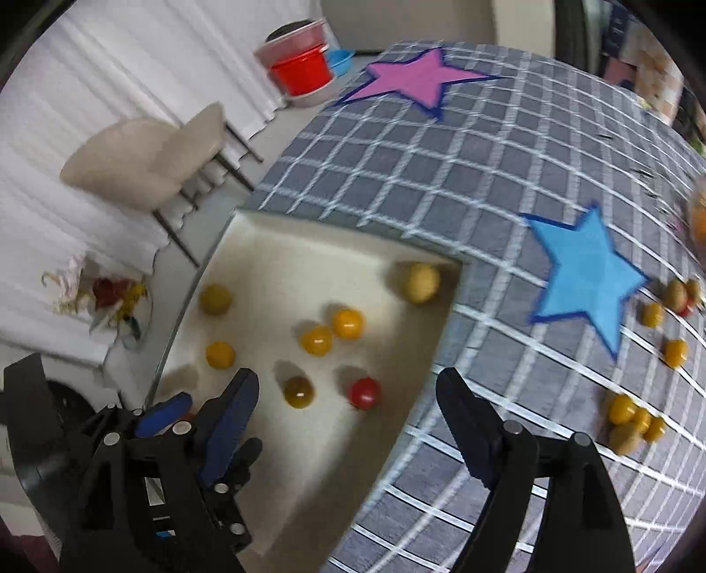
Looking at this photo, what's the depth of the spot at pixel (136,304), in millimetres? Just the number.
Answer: 1159
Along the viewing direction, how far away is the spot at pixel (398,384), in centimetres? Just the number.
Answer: 16.7
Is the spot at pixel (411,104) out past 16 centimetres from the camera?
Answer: Yes
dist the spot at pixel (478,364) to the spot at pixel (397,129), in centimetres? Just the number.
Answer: 24.0
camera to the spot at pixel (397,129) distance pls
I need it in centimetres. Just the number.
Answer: 24.3
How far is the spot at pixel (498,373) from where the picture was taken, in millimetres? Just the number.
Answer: 150
